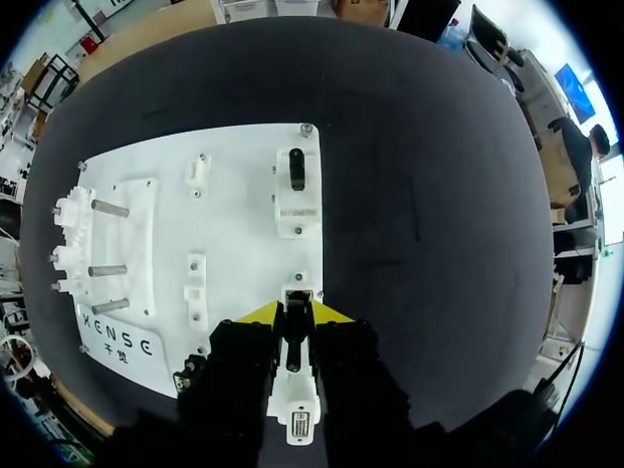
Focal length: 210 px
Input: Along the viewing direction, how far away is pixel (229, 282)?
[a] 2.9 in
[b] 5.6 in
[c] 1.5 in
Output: [b]
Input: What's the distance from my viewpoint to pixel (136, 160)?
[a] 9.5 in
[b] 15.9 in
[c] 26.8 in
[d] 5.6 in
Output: [d]
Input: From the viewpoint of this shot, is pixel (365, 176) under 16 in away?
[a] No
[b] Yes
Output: [b]
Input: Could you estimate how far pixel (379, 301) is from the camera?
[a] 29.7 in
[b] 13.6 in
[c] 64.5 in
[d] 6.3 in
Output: [d]
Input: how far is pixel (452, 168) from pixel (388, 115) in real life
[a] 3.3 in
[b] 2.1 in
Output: [a]
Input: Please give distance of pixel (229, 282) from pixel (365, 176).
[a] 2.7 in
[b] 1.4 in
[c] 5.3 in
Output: [c]
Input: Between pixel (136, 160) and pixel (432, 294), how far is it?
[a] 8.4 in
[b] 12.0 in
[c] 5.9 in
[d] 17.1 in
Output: [b]
